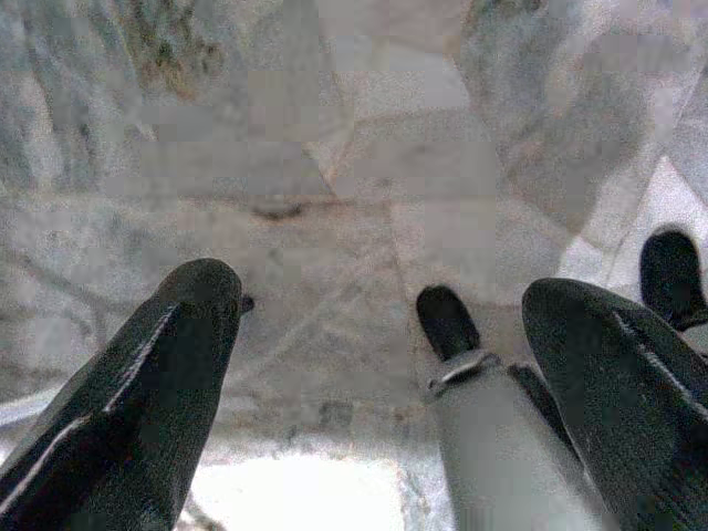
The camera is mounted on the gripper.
- From where this photo was taken, how far away is point (181, 287), in centimetres?
- Approximately 8.1 cm.
- From where this photo was taken, how far away is point (498, 271), in centimetres?
- Approximately 65.0 cm.
- From where this photo was taken, how far away is point (571, 360), in centimetres?
- Approximately 8.4 cm.
- From where this photo was taken, how far away is point (226, 177), in centimetres?
- Approximately 70.3 cm.
